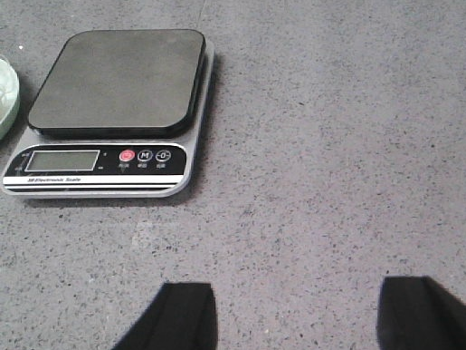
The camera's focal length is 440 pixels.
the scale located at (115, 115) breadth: 14.2cm
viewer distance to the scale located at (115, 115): 37.0cm
